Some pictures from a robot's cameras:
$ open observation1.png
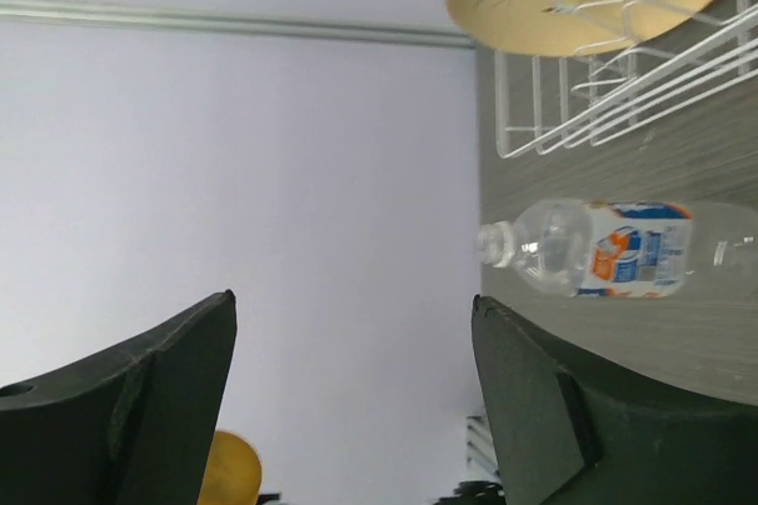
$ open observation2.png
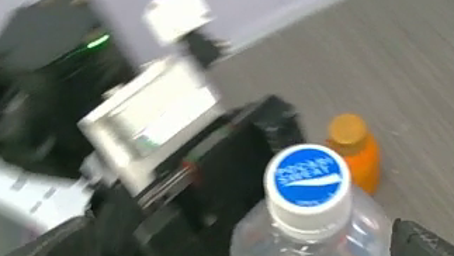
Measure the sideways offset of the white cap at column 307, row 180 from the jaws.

2.1 cm to the right.

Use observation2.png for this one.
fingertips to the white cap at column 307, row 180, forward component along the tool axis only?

About 3.4 cm.

